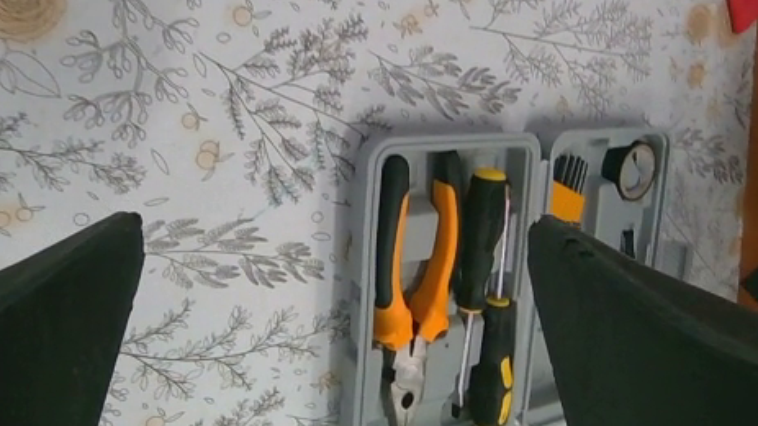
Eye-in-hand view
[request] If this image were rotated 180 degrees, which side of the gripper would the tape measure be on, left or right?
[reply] left
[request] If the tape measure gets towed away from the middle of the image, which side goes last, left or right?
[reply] left
